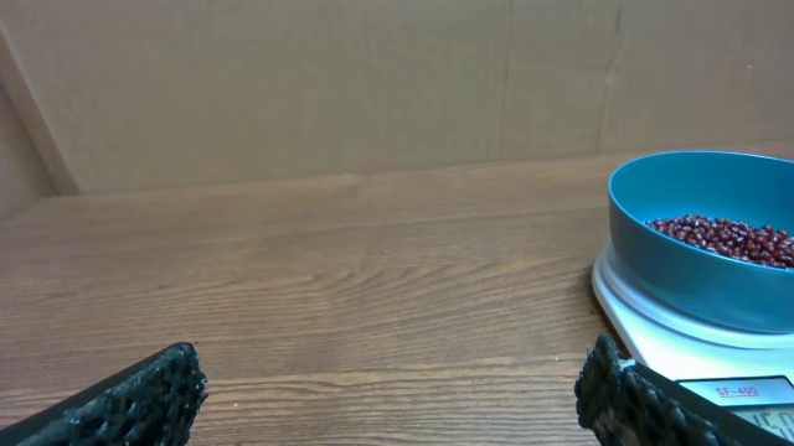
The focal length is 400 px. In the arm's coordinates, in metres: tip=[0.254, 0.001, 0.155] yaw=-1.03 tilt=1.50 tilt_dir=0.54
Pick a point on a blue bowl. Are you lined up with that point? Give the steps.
Blue bowl: pixel (735, 292)
Spot straight below the gripper: below the picture
Gap right in the picture ≈ 0.189 m
Gap up in the picture ≈ 0.112 m
Picture right, in the arm's axes = (cos(yaw), sin(yaw)) = (cos(-1.03), sin(-1.03)) = (0.515, -0.857)
Picture up, in the arm's axes = (-sin(yaw), cos(yaw)) = (0.857, 0.515)
Move = gap right · picture right + gap up · picture up = 0.189 · (0.515, -0.857) + 0.112 · (0.857, 0.515) = (0.193, -0.104) m
Target = tip + move = (0.254, 0.001) + (0.193, -0.104) = (0.447, -0.103) m
Distance to move = √(0.193² + (-0.104)²) = 0.219 m
Lined up (within 0.02 m)? 0.219 ≥ 0.02, so no
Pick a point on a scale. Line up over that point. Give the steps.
Scale: pixel (732, 364)
Spot straight below the gripper: below the picture
Gap right in the picture ≈ 0.205 m
Gap up in the picture ≈ 0.109 m
Picture right, in the arm's axes = (cos(yaw), sin(yaw)) = (cos(-1.03), sin(-1.03)) = (0.515, -0.857)
Picture up, in the arm's axes = (-sin(yaw), cos(yaw)) = (0.857, 0.515)
Move = gap right · picture right + gap up · picture up = 0.205 · (0.515, -0.857) + 0.109 · (0.857, 0.515) = (0.199, -0.120) m
Target = tip + move = (0.254, 0.001) + (0.199, -0.120) = (0.453, -0.119) m
Distance to move = √(0.199² + (-0.120)²) = 0.232 m
Lined up already (within 0.02 m)? 0.232 ≥ 0.02, so no
